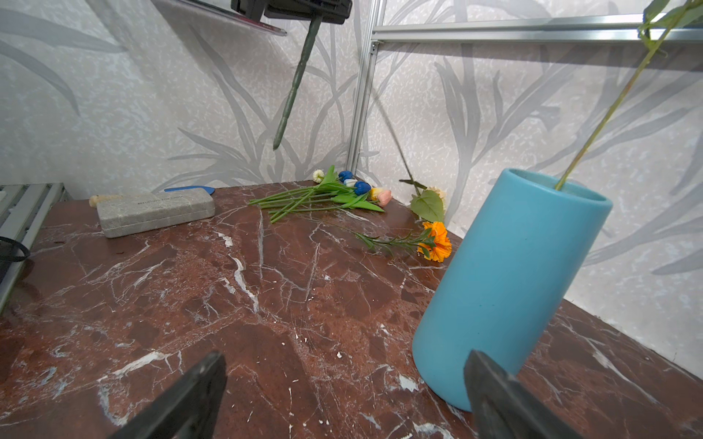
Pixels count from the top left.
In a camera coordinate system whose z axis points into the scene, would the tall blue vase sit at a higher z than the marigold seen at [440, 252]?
No.

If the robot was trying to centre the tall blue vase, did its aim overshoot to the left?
Yes.

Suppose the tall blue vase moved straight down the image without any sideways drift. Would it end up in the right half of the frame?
Yes.

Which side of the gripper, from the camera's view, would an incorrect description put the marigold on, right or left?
Left.

